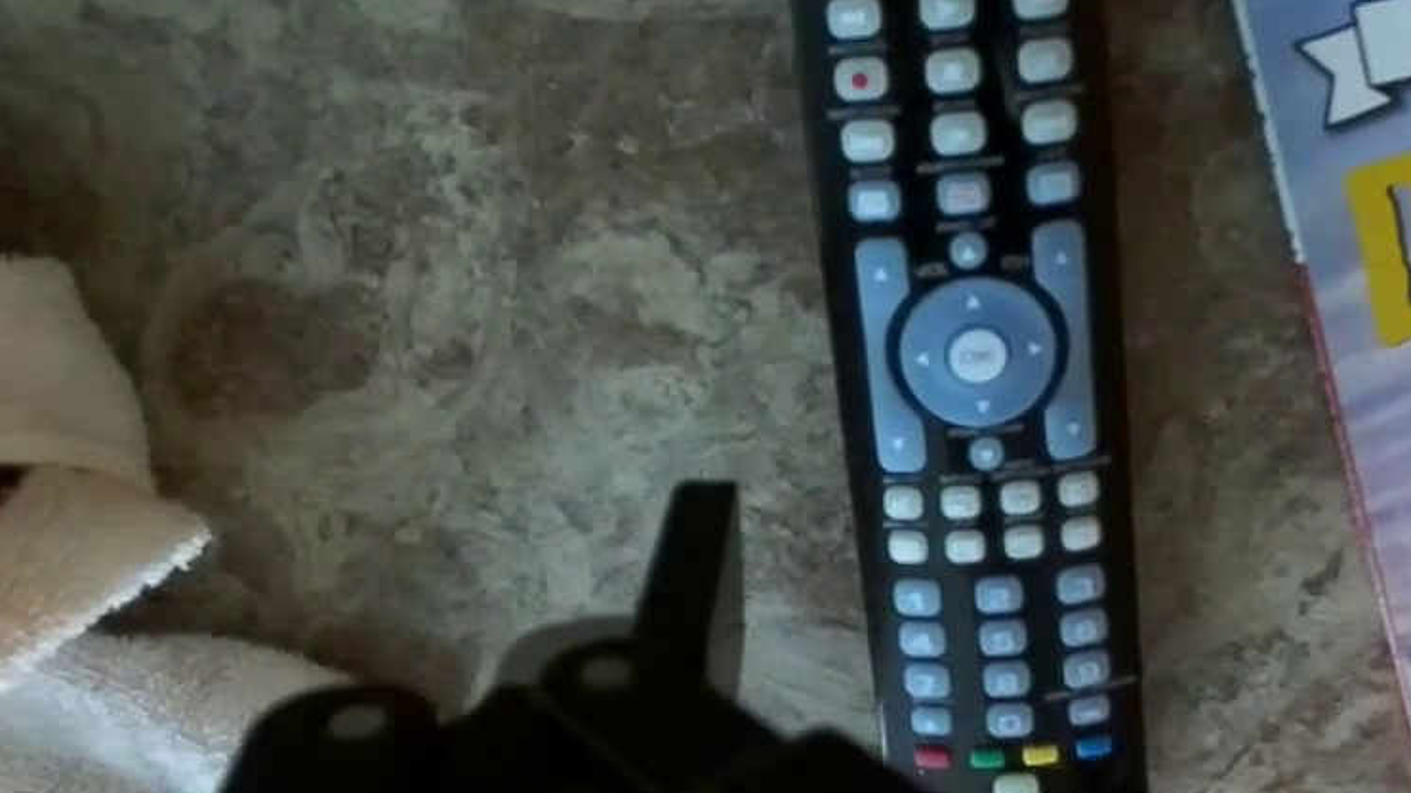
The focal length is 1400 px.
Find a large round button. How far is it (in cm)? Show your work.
Location: (975, 349)
Opposite edges: (904, 376), (1054, 326)
Size in the image = sqrt((1054 - 904)^2 + (376 - 326)^2) = 158 px
Actual size: about 2.5 cm
Distance = focal length * actual size / size in the image = 1400 * 2.5 / 158 = 22.2 cm
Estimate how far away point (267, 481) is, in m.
0.267
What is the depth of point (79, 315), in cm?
24.5
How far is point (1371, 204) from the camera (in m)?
0.236
